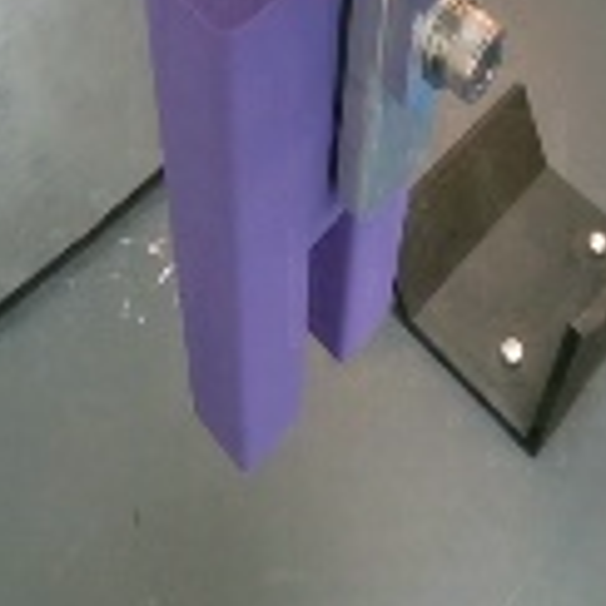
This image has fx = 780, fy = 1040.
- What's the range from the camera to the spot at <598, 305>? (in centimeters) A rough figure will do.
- Its depth is about 33 cm.
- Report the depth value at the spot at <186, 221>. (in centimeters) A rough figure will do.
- Its depth is about 15 cm.
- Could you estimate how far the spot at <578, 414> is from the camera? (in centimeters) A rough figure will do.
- I'd estimate 38 cm.
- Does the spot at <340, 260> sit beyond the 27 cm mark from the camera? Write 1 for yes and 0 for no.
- 0
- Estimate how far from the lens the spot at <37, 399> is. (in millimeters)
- 377 mm from the camera.
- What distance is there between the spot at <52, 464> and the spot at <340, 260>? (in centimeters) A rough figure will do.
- Around 23 cm.
